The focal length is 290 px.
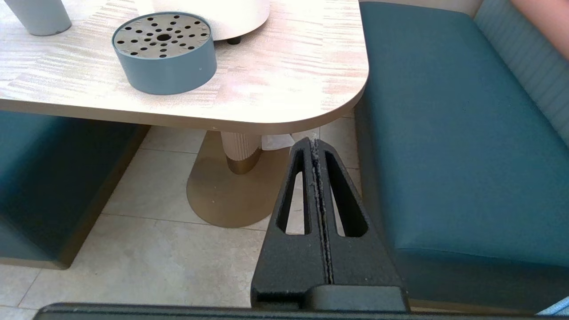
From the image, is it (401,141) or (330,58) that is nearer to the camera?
(330,58)

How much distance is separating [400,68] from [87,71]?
881 millimetres

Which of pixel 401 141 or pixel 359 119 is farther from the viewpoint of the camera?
pixel 359 119

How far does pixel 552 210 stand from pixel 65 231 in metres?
1.30

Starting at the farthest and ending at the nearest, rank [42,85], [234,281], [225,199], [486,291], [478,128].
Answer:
[225,199], [234,281], [478,128], [486,291], [42,85]

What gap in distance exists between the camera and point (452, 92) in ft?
2.86

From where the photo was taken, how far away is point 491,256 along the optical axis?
564 millimetres

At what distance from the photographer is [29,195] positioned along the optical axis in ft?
2.33

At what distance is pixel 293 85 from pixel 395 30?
3.090 feet

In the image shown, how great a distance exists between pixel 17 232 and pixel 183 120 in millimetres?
706

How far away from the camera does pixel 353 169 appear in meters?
1.27

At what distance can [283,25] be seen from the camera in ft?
1.59

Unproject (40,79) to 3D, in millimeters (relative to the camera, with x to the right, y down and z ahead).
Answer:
(-325, -108, 371)

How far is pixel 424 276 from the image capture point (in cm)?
66.5

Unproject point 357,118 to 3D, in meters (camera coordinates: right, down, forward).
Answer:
(0.264, -0.157, 1.058)

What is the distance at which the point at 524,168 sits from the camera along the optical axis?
0.69m

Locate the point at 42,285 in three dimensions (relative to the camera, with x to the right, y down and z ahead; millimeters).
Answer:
(-788, 401, 906)

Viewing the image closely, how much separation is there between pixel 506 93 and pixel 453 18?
50.9cm

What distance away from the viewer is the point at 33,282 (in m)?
0.91

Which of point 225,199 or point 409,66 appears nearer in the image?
point 409,66

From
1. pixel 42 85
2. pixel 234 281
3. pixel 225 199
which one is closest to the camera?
pixel 42 85

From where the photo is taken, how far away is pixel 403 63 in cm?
96.7

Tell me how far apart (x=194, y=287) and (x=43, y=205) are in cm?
49.0
